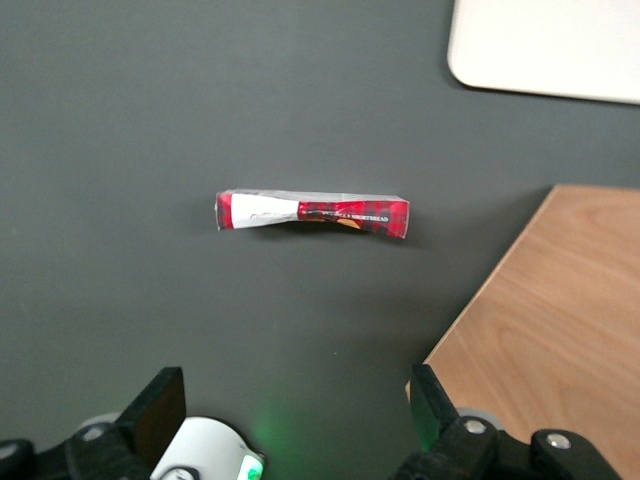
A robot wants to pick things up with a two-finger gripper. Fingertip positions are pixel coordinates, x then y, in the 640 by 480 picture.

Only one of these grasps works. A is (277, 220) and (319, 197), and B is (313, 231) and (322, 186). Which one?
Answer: B

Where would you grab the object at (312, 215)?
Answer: [[311, 227], [312, 190]]

